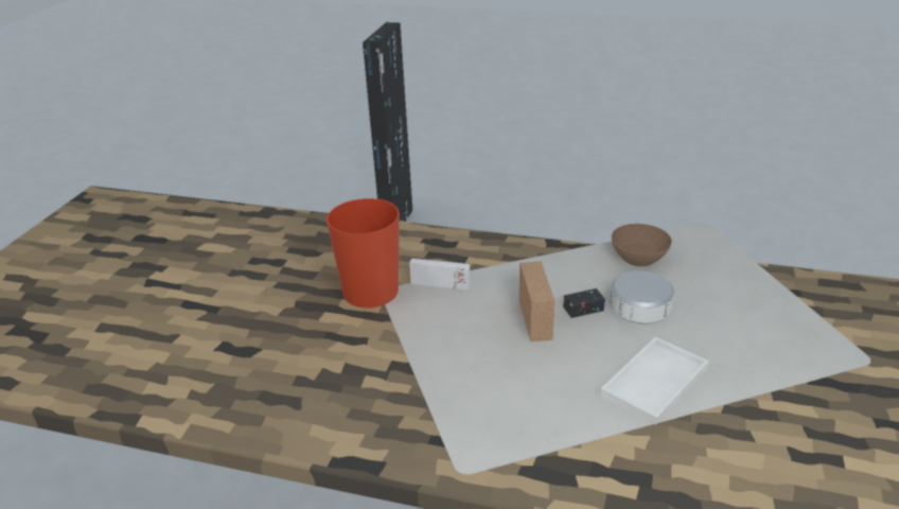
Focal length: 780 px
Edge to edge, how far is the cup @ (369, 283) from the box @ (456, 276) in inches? approximately 0.7 inches
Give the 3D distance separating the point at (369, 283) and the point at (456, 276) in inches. approximately 5.1 inches
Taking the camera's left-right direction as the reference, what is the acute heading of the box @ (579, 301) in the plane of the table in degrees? approximately 17 deg
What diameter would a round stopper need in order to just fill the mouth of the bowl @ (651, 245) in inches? approximately 3.5 inches
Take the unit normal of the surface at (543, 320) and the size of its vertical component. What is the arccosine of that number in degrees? approximately 90 deg
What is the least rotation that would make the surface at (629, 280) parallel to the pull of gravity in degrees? approximately 90 deg
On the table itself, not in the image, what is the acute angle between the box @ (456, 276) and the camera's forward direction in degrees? approximately 76 deg
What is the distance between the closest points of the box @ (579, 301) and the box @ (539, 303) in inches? approximately 1.1 inches
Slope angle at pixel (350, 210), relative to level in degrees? approximately 87 deg
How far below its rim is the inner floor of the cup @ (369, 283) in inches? approximately 4.9 inches
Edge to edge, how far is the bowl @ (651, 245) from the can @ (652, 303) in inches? approximately 1.5 inches
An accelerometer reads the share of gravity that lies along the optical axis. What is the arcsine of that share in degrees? approximately 33 deg
